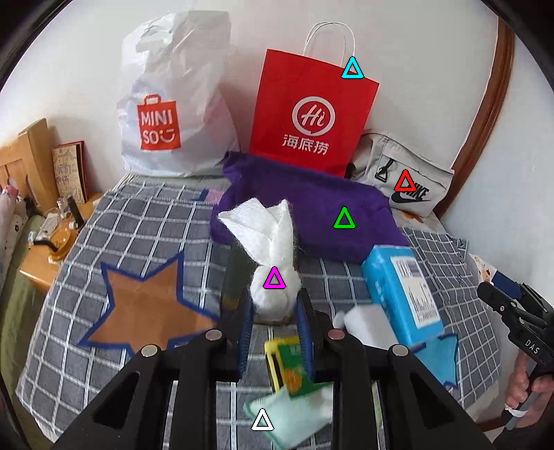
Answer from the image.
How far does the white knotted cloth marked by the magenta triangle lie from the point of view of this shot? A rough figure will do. 12 cm
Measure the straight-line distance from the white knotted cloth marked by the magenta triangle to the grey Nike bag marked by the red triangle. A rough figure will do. 49 cm
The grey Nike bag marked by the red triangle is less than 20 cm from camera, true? no
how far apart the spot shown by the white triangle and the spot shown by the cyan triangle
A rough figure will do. 65 cm
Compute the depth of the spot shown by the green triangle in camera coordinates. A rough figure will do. 41 cm
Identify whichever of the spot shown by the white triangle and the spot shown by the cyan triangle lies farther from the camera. the spot shown by the cyan triangle
